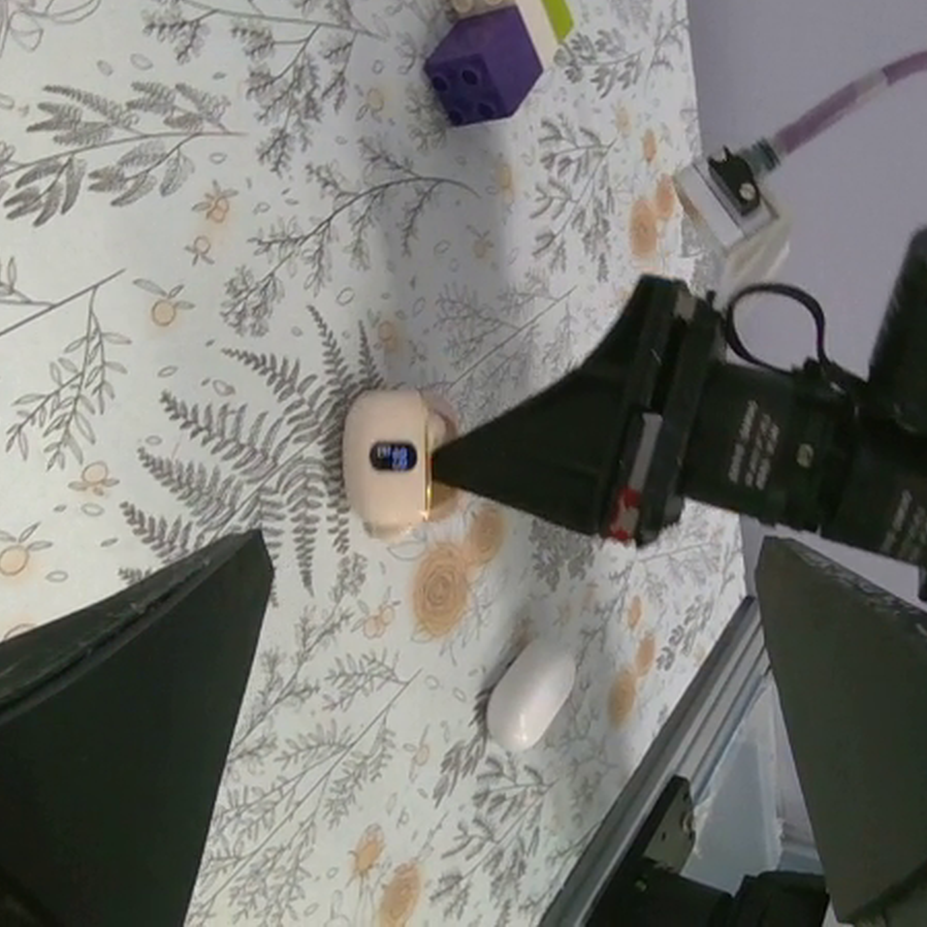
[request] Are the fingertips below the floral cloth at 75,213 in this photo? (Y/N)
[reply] Y.
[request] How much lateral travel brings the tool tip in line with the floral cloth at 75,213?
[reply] That's 5.1in to the left.
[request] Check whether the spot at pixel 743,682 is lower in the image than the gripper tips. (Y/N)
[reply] Y.
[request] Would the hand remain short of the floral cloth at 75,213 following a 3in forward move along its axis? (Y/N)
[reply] Y.
